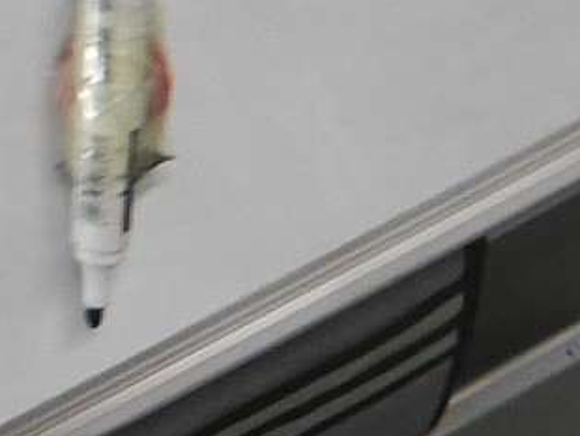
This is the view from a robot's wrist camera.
The spot at column 347, row 401 vs the spot at column 565, row 399, which is nearer the lens?
Answer: The spot at column 347, row 401, by the look of it.
In three-dimensional space, how far apart are the spot at column 197, row 216 and the spot at column 565, row 399?
Answer: ~0.95 m
how far away is the spot at column 446, row 186 from the spot at column 131, row 405
Answer: The distance is about 0.12 m.
How far off is the spot at column 197, row 216 from whoever took this picture?
Answer: 0.26 m.
